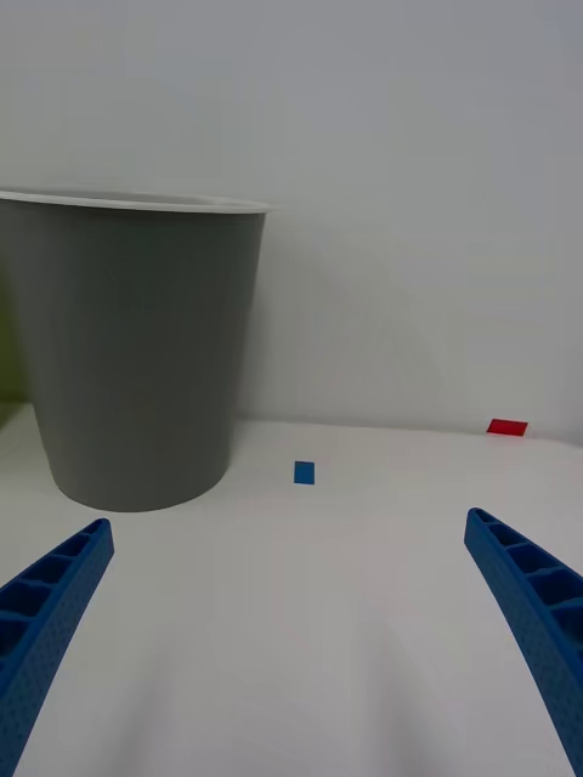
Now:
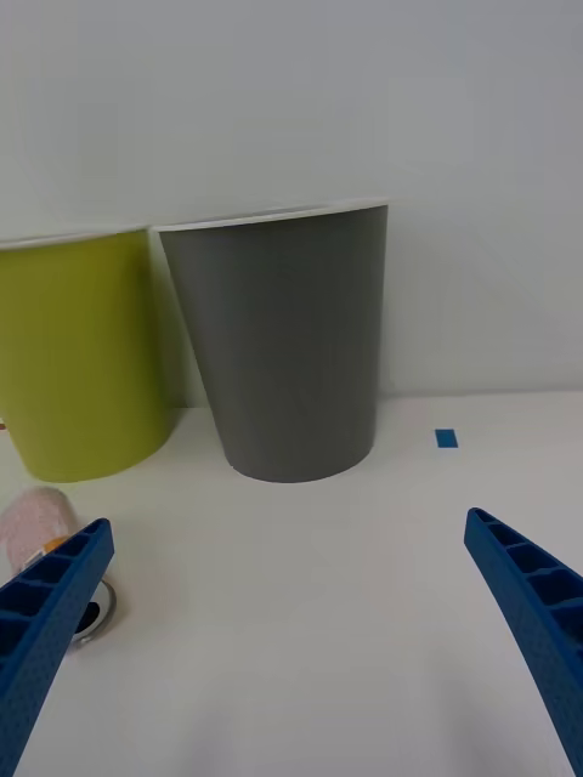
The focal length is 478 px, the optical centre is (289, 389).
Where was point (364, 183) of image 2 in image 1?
[251, 185]
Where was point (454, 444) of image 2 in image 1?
[312, 480]
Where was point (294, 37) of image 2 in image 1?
[186, 0]
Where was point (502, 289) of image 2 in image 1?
[381, 321]
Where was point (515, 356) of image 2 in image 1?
[387, 390]
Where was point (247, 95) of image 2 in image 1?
[125, 55]
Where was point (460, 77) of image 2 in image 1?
[362, 92]
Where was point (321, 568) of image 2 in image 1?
[124, 628]
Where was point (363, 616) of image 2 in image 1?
[158, 696]
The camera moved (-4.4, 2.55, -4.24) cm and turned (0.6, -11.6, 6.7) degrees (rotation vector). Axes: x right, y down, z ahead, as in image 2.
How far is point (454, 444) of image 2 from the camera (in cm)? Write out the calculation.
In image 1: (312, 480)
Lens distortion: small
Without the rotation = (312, 480) rotated by (-0.6, 11.6, -6.7) degrees = (423, 479)
Disparity in y = 479 - 444 = 35 px
Pixels from centre = 479 - 389 = 90 px
Depth = (focal length · move down - pixels from centre · move ahead) / disparity = (478 · 2.55 - 90 · (-4.24)) / 35 = (1218.9 - (-381.6)) / 35 = 1600.5 / 35 = 45.7 cm
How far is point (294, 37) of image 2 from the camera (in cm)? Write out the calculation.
In image 1: (186, 0)
Lens distortion: too large to triangulate
Estimated depth ≈ 43.4 cm
